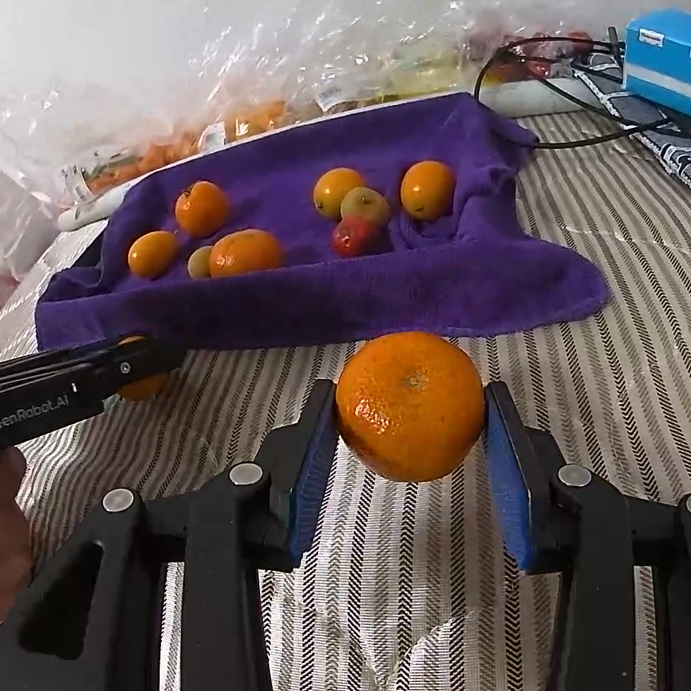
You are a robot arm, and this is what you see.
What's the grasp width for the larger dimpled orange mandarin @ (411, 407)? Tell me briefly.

Just about 37 millimetres.

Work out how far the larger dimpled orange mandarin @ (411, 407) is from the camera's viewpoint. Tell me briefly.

I'd say 101 millimetres.

